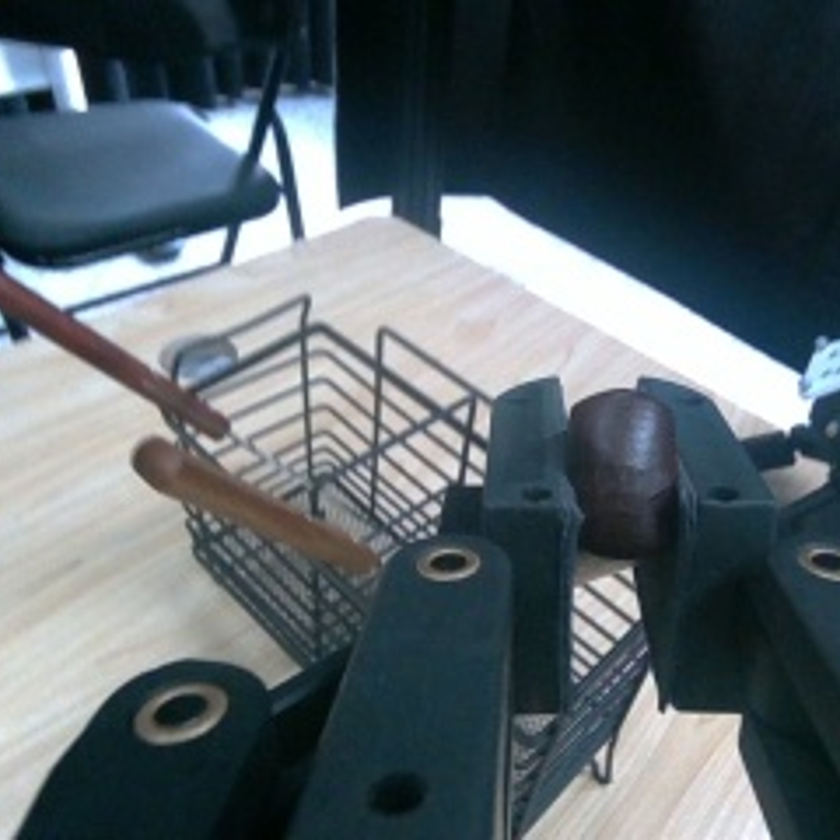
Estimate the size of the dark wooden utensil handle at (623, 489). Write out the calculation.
Real span ≈ 2.0 cm
Endpoints: (623, 390), (623, 558)
Apparent span = 558 − 390 = 168 px
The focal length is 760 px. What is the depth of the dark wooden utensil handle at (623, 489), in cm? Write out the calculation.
Depth = focal length × real span / apparent span = 760 × 2.0 / 168 = 9.0 cm
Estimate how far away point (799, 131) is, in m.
1.234
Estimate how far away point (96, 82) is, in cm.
196.6
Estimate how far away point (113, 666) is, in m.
0.341
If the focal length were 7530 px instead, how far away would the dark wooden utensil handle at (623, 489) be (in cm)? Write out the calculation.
Depth = focal length × real span / apparent span = 7530 × 2.0 / 168 = 89.6 cm
